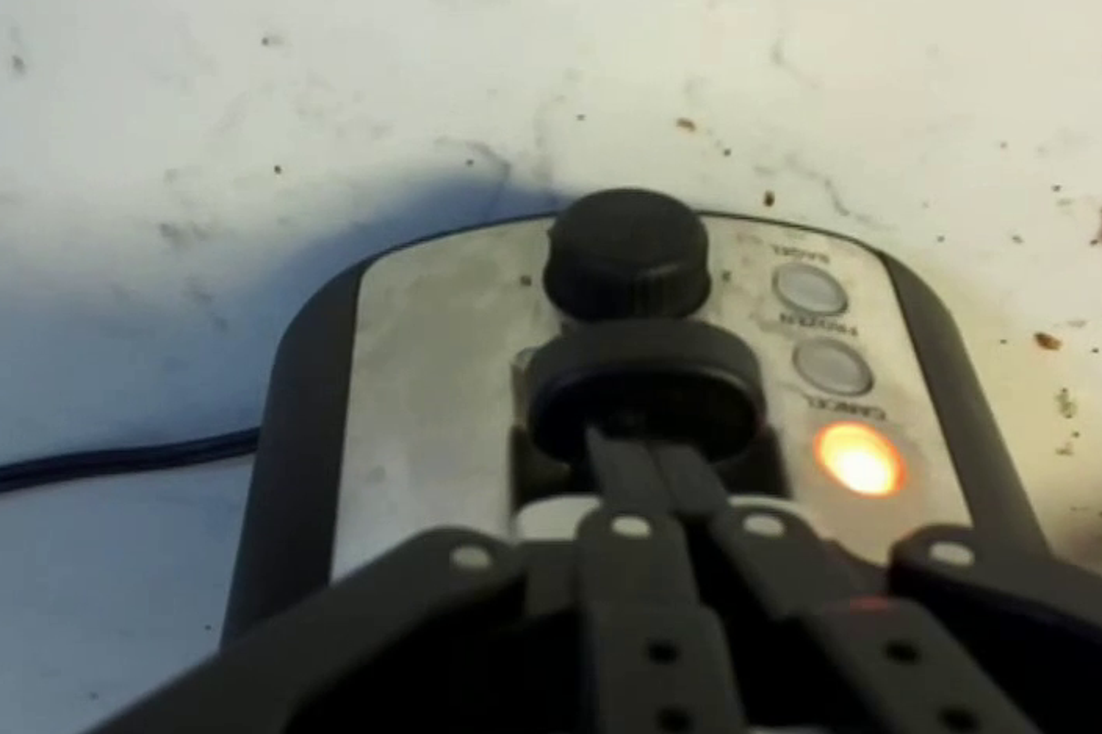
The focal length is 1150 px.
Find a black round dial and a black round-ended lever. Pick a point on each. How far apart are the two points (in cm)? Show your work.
Black round dial: pixel (626, 257), depth ≈ 18.7 cm
Black round-ended lever: pixel (645, 349), depth ≈ 17.4 cm
Difference across the image ≈ 1.5 cm
Depth difference = 18.7 - 17.4 = 1.3 cm
Distance = √(difference across the image² + depth difference²) = √(1.5² + 1.3²) = 2.0 cm
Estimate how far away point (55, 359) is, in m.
0.279
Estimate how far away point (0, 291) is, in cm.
26.6
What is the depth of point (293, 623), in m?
0.109
